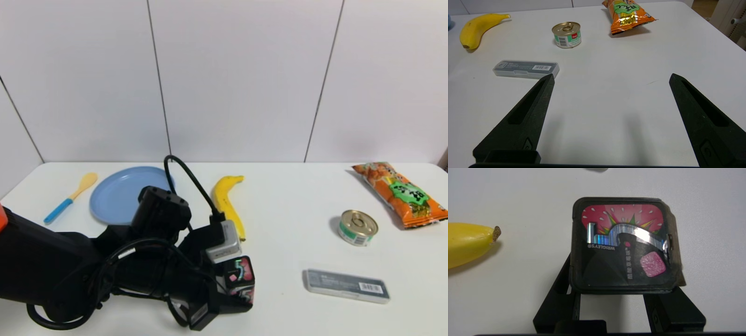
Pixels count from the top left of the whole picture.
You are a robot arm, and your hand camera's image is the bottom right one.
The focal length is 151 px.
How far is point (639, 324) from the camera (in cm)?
13.4
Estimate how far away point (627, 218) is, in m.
0.082
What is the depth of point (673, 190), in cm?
17.3
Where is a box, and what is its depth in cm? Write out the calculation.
Position in the image: (623, 245)
Edges: (627, 197), (627, 293)
Apparent span = 293 - 197 = 96 px
Real span: about 5.3 cm
Depth = focal length * real span / apparent span = 151 * 5.3 / 96 = 8.3 cm
